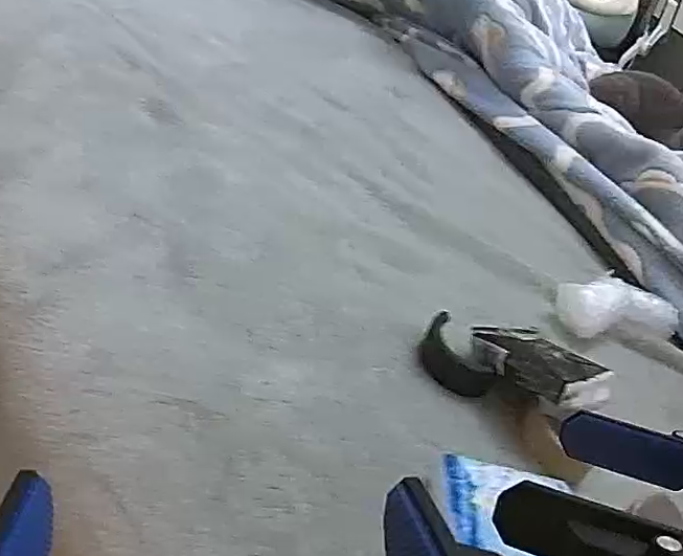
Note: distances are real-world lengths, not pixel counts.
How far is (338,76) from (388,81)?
8.6 cm

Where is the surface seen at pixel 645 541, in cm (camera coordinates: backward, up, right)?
(-14.2, -6.4, 8.1)

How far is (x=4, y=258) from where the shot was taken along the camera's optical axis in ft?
1.07

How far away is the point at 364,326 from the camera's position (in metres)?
0.36

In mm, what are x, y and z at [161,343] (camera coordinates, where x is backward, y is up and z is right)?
(-298, -31, -86)

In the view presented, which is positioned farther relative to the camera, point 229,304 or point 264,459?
point 229,304

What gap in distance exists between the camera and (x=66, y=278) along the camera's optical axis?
0.32m

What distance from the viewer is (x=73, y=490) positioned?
0.25m

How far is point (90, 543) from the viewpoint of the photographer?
232mm

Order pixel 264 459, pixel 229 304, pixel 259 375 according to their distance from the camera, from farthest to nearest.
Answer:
pixel 229 304 → pixel 259 375 → pixel 264 459

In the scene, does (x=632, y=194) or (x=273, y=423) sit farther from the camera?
(x=632, y=194)

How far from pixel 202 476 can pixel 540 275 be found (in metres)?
0.32

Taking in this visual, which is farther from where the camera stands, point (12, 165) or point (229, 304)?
point (12, 165)

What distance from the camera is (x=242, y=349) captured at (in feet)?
1.02

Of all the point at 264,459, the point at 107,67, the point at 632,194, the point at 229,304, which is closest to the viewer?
the point at 264,459

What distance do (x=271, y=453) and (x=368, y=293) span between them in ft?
0.46

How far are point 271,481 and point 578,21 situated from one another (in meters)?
1.56

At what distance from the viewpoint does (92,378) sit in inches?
10.90

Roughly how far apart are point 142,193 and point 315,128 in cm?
20.4

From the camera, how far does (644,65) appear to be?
6.601ft

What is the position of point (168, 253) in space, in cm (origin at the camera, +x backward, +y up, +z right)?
(-34.8, 1.4, -9.5)

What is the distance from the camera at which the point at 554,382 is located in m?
0.31

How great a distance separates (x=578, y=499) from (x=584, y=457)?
3.19 inches
